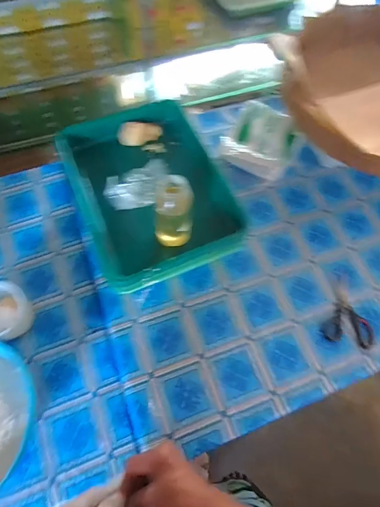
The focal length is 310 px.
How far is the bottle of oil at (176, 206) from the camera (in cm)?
53.6
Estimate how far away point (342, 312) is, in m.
0.603
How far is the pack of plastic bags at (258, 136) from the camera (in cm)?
72.0
